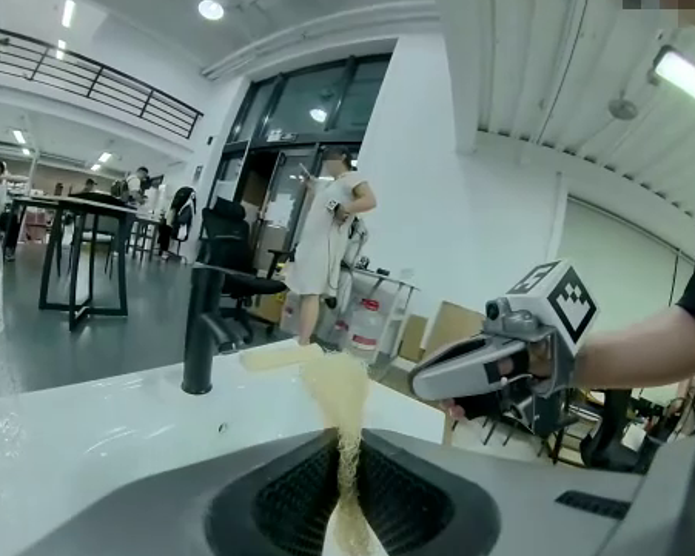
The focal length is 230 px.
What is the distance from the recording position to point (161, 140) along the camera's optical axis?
4004 mm

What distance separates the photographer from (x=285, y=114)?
158.36 inches

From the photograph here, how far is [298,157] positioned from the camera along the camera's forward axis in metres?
3.760

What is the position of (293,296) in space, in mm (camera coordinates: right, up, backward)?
(-497, -164, -2101)

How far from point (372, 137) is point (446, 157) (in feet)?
3.252

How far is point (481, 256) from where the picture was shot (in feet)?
7.321

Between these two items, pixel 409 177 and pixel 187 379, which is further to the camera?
pixel 409 177

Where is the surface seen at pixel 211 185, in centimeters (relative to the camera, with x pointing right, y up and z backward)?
(-289.7, 209.1, -457.6)

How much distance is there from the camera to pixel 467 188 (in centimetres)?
234.4

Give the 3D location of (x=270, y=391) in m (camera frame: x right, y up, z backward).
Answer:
(-0.133, -0.192, -0.353)

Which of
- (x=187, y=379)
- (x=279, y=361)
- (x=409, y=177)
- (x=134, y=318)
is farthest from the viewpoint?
(x=409, y=177)

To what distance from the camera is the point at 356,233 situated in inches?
73.64

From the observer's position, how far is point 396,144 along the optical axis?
107.17 inches

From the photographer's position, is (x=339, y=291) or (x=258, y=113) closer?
(x=339, y=291)

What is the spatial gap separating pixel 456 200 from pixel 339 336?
6.229 ft

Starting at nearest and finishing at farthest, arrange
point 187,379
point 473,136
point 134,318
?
point 187,379 → point 134,318 → point 473,136

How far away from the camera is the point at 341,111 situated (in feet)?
11.697

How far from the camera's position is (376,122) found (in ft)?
9.414

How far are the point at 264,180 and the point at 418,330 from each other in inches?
145.75

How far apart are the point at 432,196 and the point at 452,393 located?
2.678m

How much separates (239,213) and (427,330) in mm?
2235

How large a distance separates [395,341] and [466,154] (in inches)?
87.97

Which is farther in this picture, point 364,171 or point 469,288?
point 364,171
